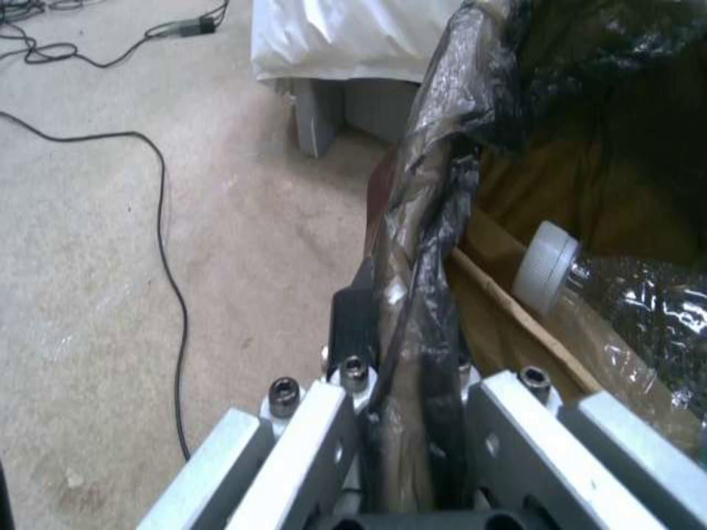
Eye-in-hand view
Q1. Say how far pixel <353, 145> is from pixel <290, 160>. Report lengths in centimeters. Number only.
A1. 16

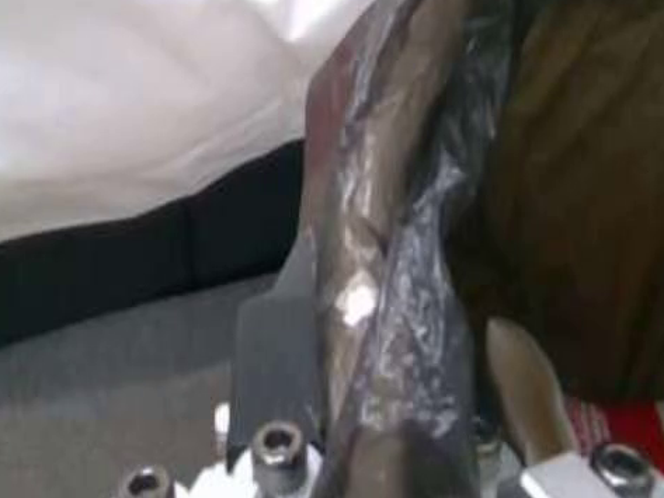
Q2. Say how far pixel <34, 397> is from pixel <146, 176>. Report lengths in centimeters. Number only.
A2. 17

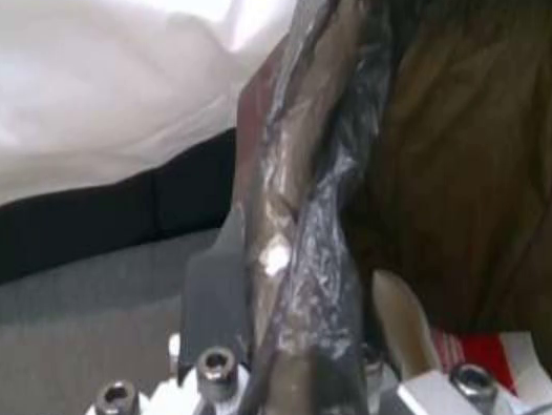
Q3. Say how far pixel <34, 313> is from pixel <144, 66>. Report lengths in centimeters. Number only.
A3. 22

